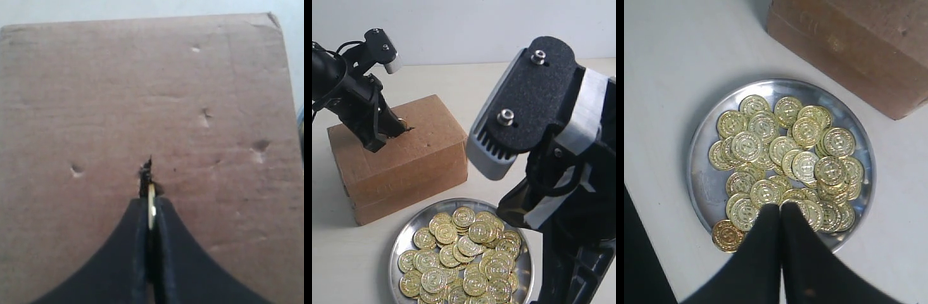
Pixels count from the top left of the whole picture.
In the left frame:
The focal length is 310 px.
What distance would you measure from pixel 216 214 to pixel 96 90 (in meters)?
0.077

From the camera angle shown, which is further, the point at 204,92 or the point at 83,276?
the point at 204,92

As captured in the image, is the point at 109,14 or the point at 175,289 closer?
the point at 175,289

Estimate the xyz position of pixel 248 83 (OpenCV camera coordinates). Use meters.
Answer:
(0.044, -0.031, 0.141)

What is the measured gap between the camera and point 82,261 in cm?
13.1

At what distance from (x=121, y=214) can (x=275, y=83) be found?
0.294ft

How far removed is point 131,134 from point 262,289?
0.082 meters

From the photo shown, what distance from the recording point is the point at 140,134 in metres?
0.139

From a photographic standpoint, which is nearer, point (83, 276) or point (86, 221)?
point (83, 276)

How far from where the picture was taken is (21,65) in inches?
5.80

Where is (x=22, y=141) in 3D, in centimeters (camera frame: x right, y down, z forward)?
(-5.8, -0.5, 14.0)

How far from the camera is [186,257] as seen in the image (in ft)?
0.257

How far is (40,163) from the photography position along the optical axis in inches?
5.44

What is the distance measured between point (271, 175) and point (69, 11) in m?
0.226

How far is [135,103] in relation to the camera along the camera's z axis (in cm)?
14.2

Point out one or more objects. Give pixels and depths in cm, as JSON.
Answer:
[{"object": "coin", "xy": [151, 204], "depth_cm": 11.0}]

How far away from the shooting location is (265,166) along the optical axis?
0.135 m

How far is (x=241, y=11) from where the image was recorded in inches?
10.29
